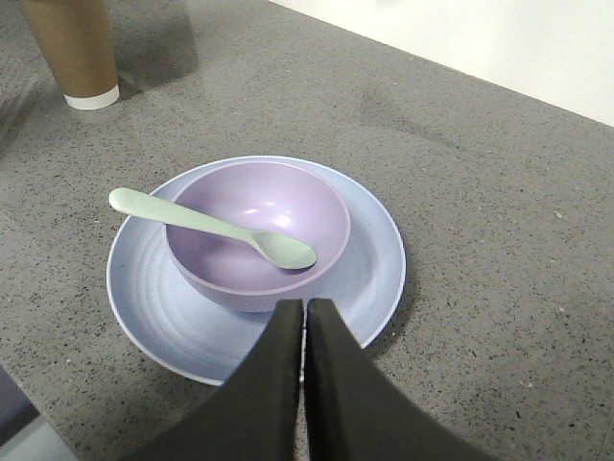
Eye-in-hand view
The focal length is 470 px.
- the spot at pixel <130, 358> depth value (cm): 33.9
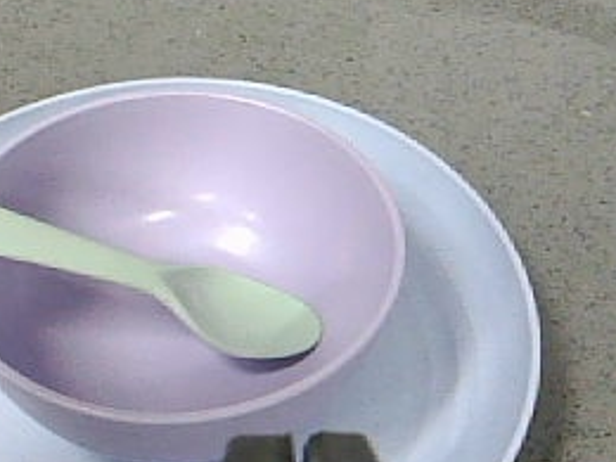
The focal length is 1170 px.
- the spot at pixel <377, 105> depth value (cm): 49.6
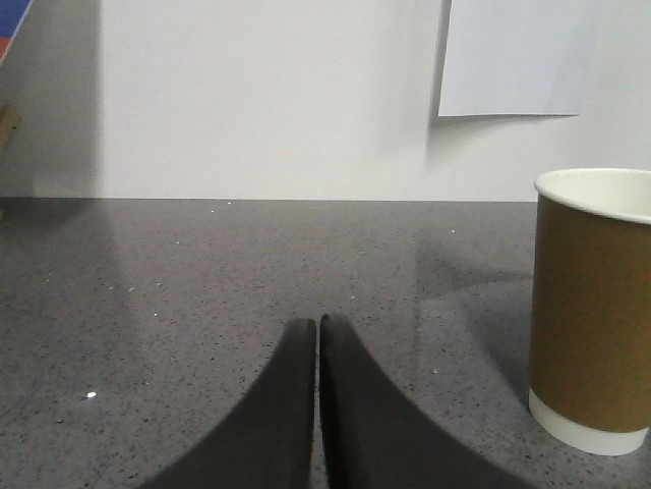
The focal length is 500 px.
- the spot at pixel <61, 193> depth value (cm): 67.0
